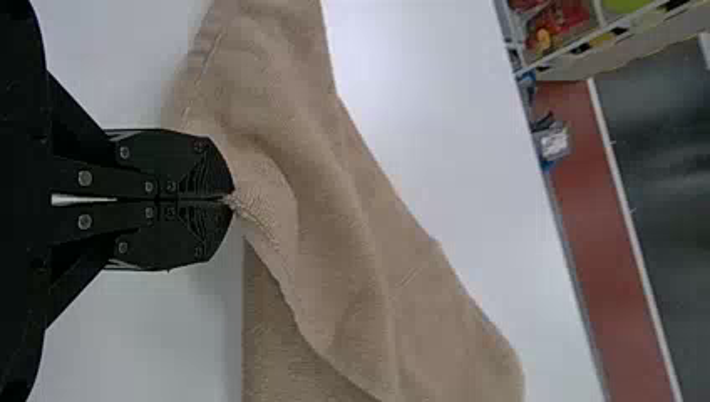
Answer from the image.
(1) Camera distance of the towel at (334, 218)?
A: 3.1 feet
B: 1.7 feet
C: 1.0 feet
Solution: C
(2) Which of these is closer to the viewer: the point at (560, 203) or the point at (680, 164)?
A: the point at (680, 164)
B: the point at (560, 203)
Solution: B
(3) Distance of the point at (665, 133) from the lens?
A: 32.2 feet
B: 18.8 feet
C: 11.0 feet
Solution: C
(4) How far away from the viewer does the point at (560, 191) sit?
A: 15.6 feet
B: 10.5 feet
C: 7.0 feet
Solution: C
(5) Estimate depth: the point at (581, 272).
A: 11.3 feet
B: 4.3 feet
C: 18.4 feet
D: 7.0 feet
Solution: D
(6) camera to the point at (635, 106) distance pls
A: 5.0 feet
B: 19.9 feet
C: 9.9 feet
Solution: C
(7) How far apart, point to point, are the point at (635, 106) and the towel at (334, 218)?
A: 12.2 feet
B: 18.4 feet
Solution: A
